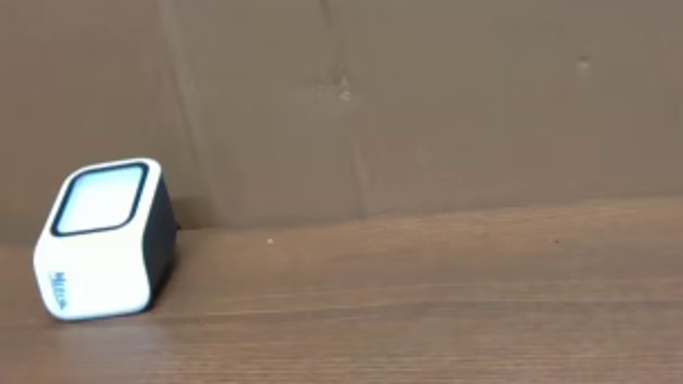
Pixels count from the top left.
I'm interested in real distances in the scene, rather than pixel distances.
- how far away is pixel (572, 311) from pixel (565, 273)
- 51 millimeters
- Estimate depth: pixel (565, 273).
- 502 millimeters
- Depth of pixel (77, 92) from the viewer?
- 688 millimeters
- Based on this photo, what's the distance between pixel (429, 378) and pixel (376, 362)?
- 39 millimeters
